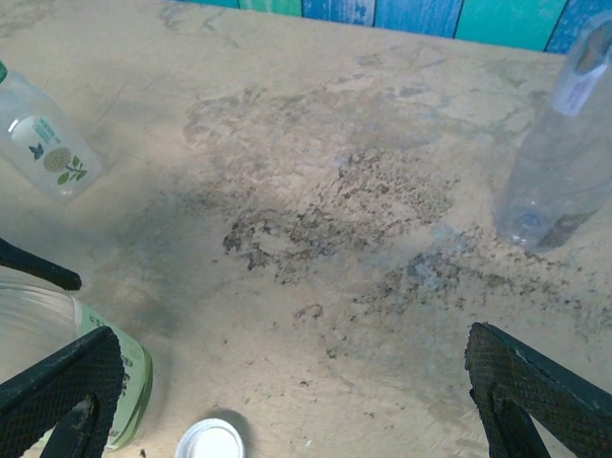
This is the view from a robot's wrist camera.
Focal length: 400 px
**A person faces the camera. To push the cap at (211,441) toward the leaf-label bottle at (28,124), which way should they slide it, their left or right?**
Right.

**Pushing it away from the image centre, which direction does the leaf-label bottle at (28,124) go: left or right?**
Left.

**To give the cap at (211,441) more sideways clearance from the blue-tinted bottle at (556,144), which way should the cap at (211,441) be slid in the image, left or right?**
Left.

**Is pulling the blue-tinted bottle at (556,144) to the right in the photo a way to move it away from the short bottle at (23,348)?**
Yes.

**Which way should the short bottle at (23,348) slide to get farther from the centre of the photo, left or right?**
Left.

